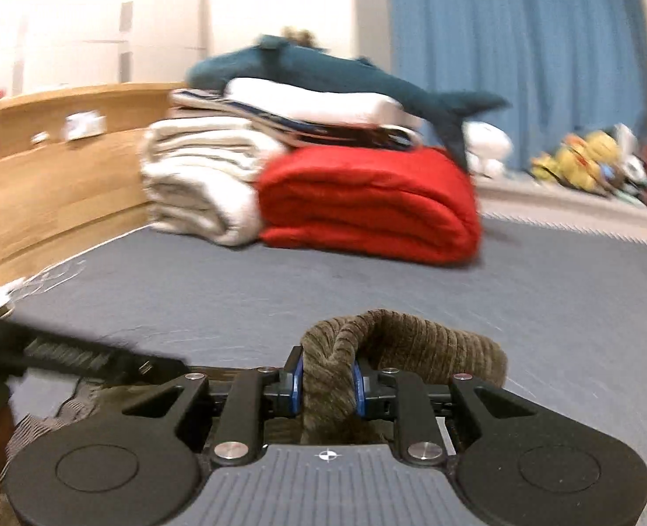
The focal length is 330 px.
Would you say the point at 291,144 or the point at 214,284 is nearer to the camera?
the point at 214,284

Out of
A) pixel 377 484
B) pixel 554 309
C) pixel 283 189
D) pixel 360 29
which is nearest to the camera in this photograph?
pixel 377 484

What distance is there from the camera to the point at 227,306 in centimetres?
62.5

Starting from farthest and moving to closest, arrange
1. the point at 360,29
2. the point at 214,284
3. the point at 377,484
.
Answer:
the point at 360,29 → the point at 214,284 → the point at 377,484

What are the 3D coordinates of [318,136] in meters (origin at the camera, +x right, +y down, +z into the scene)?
(-0.016, -0.362, 0.891)

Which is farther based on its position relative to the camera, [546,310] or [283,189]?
[283,189]

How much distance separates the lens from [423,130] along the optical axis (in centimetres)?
90.1

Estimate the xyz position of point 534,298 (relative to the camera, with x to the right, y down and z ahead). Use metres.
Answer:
(0.430, 0.067, 0.569)

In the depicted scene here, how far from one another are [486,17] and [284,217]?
5.669 ft

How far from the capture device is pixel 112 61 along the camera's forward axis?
98.5 cm

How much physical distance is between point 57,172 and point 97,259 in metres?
0.35

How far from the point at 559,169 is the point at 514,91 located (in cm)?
63.6

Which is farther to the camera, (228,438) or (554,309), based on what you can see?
(554,309)

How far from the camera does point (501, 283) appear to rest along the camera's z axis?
25.24 inches

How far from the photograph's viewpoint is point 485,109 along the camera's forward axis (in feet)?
2.31

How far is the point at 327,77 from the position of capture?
0.93m

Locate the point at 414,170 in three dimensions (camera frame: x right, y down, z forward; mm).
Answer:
(210, -216, 724)

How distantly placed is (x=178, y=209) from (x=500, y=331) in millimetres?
1032

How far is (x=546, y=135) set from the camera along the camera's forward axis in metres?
1.40

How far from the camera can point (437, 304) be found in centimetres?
58.5

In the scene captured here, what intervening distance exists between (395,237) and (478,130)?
730 millimetres

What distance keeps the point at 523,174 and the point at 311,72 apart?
1109 millimetres

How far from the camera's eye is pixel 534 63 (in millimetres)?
1308
